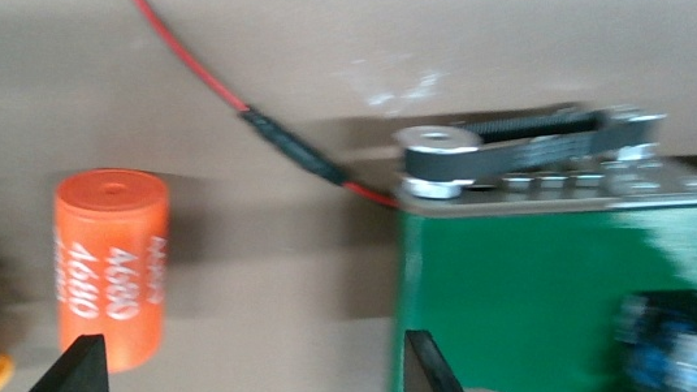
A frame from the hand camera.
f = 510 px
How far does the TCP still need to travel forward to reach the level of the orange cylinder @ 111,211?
4.2 cm from the fingertips.
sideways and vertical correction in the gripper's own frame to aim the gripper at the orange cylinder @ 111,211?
Go 6.2 cm to the left and 3.5 cm up.
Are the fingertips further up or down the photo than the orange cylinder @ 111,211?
In the photo, the fingertips appear further down.
